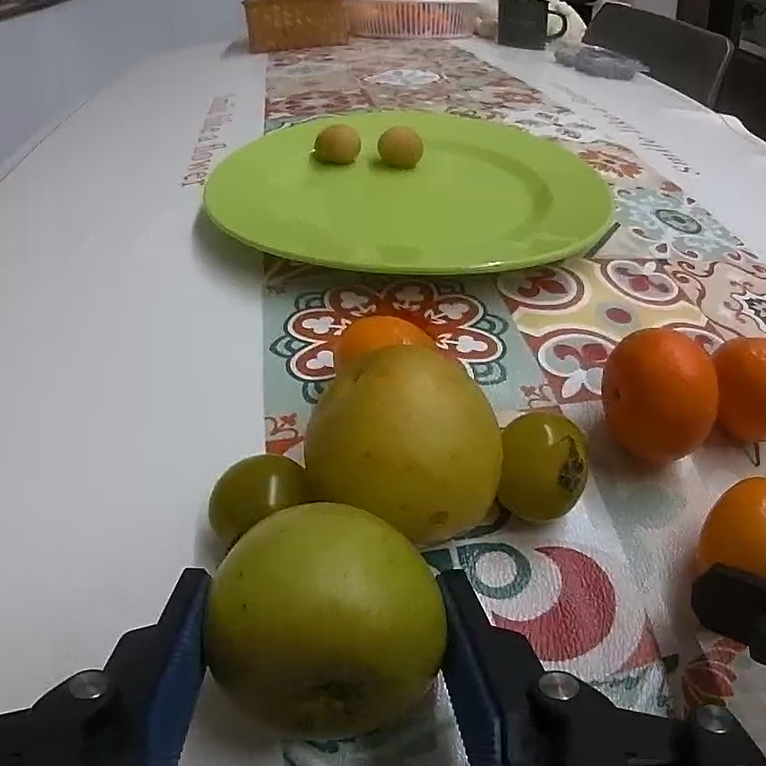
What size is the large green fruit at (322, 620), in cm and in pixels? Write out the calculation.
True size ≈ 4.5 cm
Edges: (207, 606), (444, 636)
Size in the image = √((444 − 207)² + (636 − 606)²) = 239 px
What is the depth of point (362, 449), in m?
0.12
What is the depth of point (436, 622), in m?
0.10
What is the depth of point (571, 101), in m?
0.44
